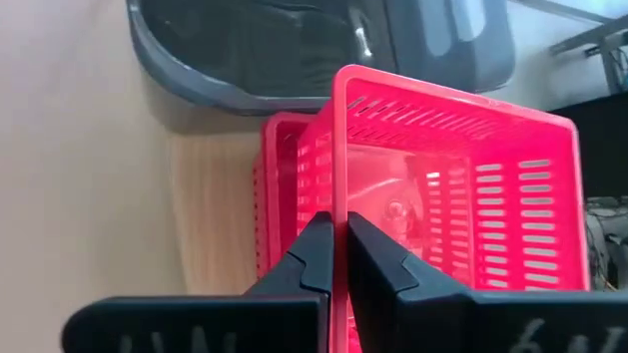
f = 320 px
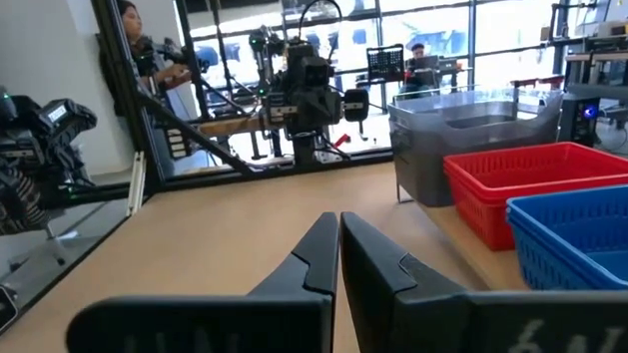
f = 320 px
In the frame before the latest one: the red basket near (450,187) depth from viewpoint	20.8 cm
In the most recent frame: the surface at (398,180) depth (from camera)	51.5 cm
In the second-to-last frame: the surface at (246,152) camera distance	25.4 cm
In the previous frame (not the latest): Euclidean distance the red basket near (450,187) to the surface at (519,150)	4.4 cm
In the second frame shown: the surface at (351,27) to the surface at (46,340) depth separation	306.9 cm
